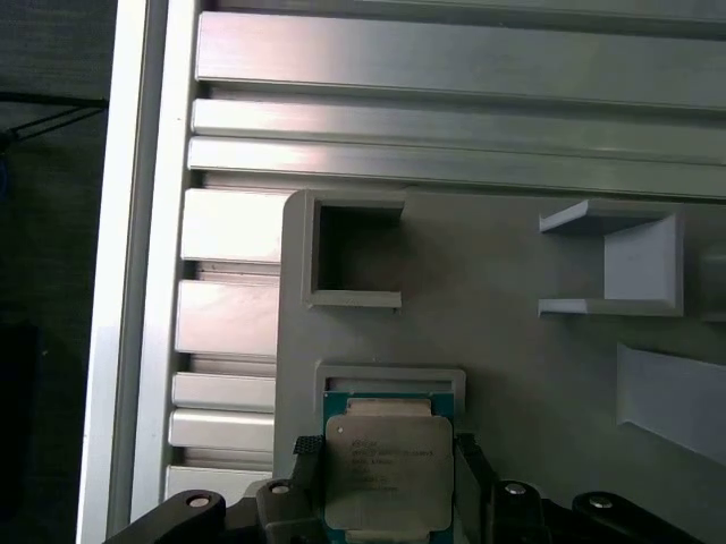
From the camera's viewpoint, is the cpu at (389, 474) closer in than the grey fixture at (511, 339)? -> Yep.
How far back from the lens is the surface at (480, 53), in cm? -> Around 19.8 cm.
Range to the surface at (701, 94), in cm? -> Around 19.7 cm.
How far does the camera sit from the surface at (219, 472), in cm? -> Around 19.0 cm.
